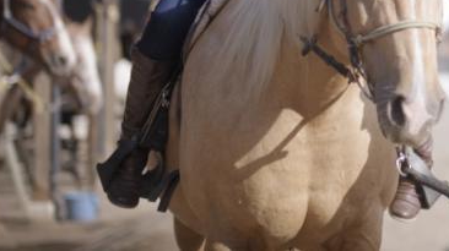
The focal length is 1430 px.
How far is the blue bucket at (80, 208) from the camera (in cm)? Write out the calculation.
Edges: (62, 206), (99, 206)
Real size ~ 30.6 cm
Apparent size = 99 - 62 = 37 px
Depth = focal length * real size / apparent size = 1430 * 30.6 / 37 = 1182.6 cm
